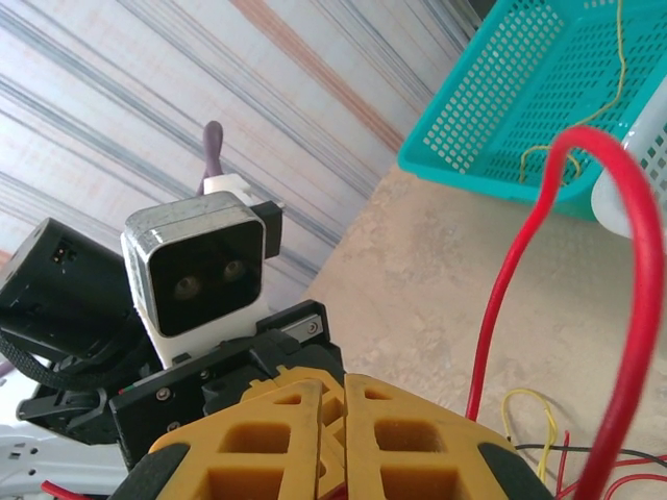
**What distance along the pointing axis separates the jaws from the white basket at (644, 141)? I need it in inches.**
9.6

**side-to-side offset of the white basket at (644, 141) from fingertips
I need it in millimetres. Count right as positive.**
232

